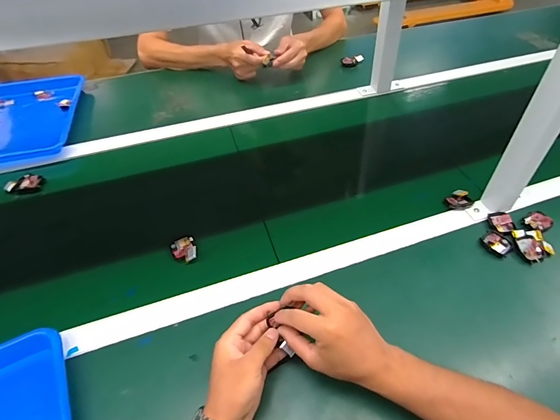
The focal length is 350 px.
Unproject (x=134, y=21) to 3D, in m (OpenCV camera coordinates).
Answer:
(-0.117, -0.154, 0.303)

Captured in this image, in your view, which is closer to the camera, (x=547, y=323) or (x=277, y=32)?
(x=547, y=323)

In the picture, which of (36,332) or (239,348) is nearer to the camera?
(239,348)

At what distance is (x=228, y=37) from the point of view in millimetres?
1041

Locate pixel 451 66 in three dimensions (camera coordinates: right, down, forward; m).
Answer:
(0.622, -0.519, 1.220)

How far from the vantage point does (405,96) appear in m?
0.861

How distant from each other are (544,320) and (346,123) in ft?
2.680

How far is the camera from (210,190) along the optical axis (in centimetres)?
62.2

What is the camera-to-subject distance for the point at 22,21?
10.91 inches

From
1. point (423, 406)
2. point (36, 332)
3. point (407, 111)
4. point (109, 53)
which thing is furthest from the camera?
point (109, 53)

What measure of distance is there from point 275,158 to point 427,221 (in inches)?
29.39

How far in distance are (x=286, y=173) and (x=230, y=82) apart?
0.416 meters

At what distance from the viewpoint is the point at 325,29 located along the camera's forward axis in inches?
39.35

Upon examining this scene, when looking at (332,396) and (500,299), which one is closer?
(332,396)

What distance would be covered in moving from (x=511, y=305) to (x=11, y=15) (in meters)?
0.624

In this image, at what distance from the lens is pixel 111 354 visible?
0.477m

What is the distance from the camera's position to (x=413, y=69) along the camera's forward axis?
1339 millimetres

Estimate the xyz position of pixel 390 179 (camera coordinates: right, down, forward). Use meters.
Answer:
(0.320, -0.088, 0.994)

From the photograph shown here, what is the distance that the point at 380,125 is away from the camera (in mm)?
938

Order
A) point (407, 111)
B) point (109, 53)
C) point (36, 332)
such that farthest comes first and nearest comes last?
point (109, 53) → point (407, 111) → point (36, 332)

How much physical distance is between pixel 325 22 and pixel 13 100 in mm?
806

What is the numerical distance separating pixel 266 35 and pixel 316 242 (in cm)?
65.4

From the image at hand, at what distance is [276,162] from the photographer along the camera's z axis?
1.272 metres
